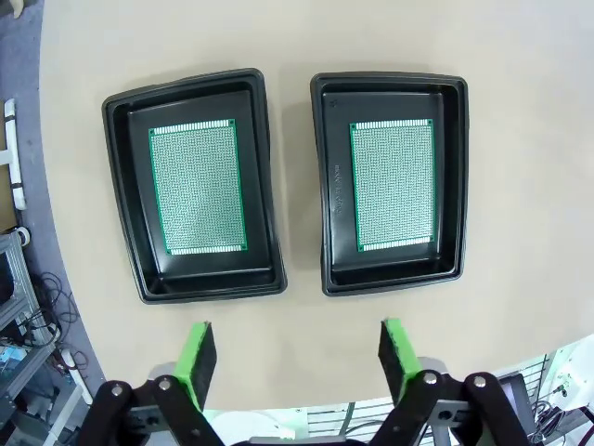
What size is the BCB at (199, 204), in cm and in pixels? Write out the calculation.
Real size ≈ 12.1 cm
Edges: (191, 122), (204, 253)
Apparent size = √((204 − 191)² + (253 − 122)²) = 132 px
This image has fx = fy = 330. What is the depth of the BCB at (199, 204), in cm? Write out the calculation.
Depth = focal length × real size / apparent size = 330 × 12.1 / 132 = 30.2 cm
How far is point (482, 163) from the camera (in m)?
0.297
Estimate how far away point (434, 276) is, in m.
0.300
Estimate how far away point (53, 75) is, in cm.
24.6
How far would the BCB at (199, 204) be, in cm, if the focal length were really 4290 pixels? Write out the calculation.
Depth = focal length × real size / apparent size = 4290 × 12.1 / 132 = 393.2 cm
